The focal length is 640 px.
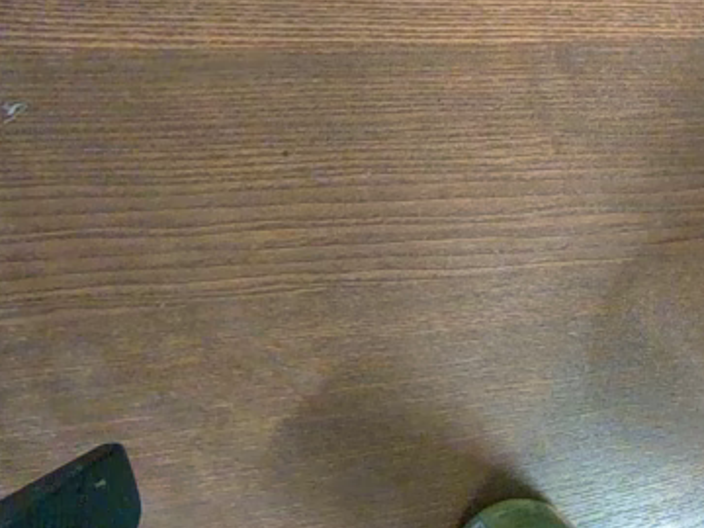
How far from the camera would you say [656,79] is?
287 mm

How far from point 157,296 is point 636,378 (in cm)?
22.1

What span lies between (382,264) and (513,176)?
0.237 ft

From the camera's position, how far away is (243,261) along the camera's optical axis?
278mm

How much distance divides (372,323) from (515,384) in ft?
0.239

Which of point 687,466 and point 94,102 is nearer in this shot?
point 94,102

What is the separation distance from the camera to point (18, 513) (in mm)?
78

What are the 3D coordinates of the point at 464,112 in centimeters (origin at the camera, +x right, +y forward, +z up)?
(5.1, 28.1, 6.8)

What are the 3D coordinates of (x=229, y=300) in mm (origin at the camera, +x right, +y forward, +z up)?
(-50, 278, -15)

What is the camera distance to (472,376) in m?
0.287

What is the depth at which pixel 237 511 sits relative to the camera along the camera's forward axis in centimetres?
28.3

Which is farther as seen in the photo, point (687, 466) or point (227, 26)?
point (687, 466)

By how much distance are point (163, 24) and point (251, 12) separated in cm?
3.5

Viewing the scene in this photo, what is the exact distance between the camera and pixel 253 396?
0.281 meters

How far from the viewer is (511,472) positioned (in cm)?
29.0

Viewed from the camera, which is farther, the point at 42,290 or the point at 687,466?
the point at 687,466

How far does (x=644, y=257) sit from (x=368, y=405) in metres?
0.148

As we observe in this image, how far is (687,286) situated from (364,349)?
16.1 centimetres

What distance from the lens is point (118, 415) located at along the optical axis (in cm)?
27.7

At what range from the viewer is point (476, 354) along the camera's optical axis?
287mm

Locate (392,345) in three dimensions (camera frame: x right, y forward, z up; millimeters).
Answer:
(19, 284, -36)
